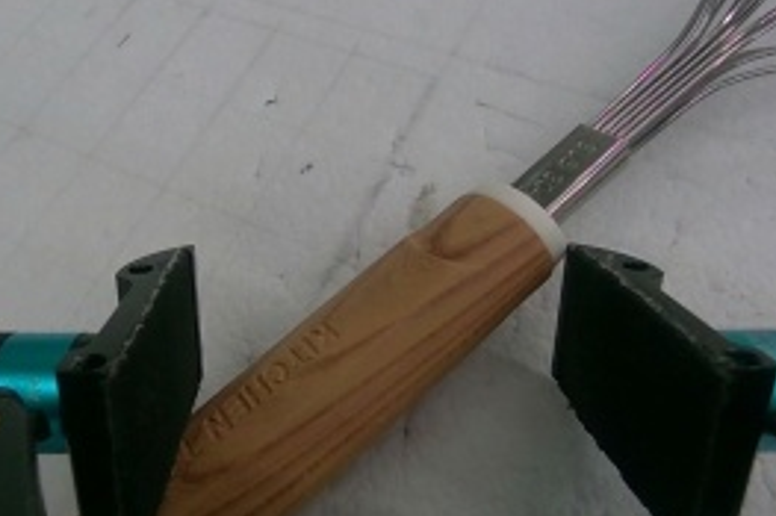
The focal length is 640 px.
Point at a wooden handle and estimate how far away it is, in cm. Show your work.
Location: (278, 431)
Opposite edges: (253, 367), (341, 470)
Size in the image = sqrt((341 - 253)^2 + (470 - 367)^2) = 135 px
True size ≈ 1.7 cm
Depth = focal length * true size / size in the image = 640 * 1.7 / 135 = 8.1 cm
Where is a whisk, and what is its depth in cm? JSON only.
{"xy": [709, 57], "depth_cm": 12.7}
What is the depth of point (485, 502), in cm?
9.4
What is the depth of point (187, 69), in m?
0.144
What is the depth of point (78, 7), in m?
0.158
